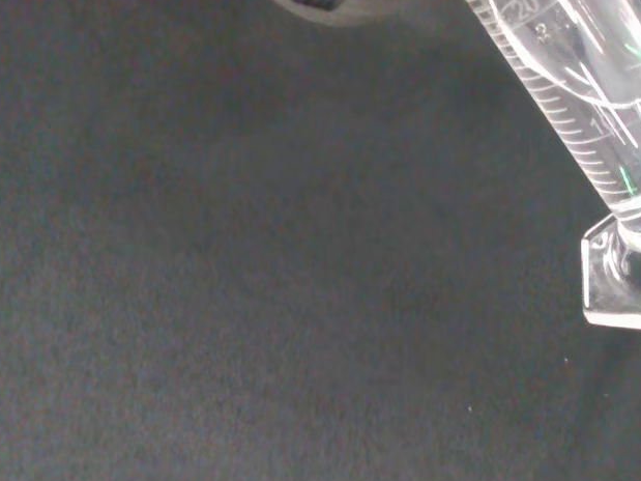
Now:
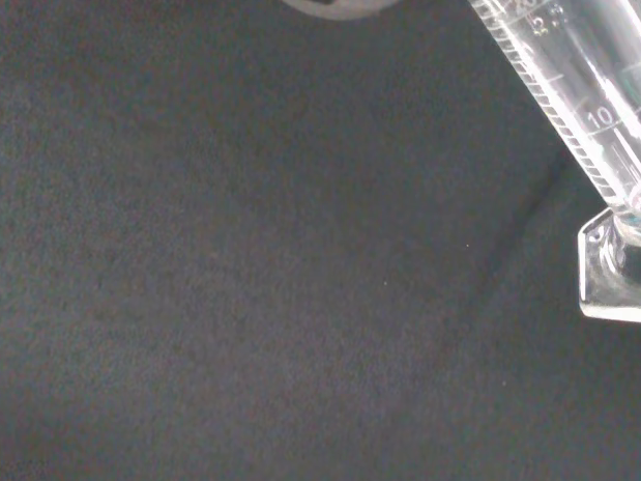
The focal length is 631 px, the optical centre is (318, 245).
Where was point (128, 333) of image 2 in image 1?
[174, 476]
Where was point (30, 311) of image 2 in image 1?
[69, 451]
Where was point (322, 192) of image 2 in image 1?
[386, 303]
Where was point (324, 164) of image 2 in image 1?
[386, 272]
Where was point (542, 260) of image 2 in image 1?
out of view
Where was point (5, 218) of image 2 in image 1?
[51, 345]
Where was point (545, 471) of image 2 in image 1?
out of view
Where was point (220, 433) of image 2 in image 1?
out of view
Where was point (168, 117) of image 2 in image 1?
[219, 231]
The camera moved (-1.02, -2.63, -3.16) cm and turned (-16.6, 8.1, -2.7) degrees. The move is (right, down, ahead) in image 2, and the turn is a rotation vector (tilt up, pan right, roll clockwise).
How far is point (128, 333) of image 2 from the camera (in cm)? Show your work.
Same point in image 1: (174, 476)
Lens distortion: small
Without the rotation = (174, 476) rotated by (16.6, -8.1, 2.7) degrees = (81, 280)
Shift in y = 280 - 333 = -53 px
Pixels from centre = 280 - 245 = 35 px
Depth = (focal length * move down - pixels from centre * move ahead) / shift = (631 * (-2.63) - 35 * (-3.16)) / (-53) = (-1659.53 - (-110.6)) / (-53) = -1548.93 / (-53) = 29.2 cm
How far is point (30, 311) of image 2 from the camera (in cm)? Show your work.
Same point in image 1: (69, 451)
Lens distortion: small
Without the rotation = (69, 451) rotated by (16.6, -8.1, 2.7) degrees = (-31, 254)
Shift in x = -31 - 30 = -61 px
Pixels from centre = -31 - 318 = -349 px
Depth = (focal length * move right - pixels from centre * move ahead) / shift = (631 * (-1.02) - (-349) * (-3.16)) / (-61) = (-643.62 - 1102.84) / (-61) = -1746.46 / (-61) = 28.6 cm
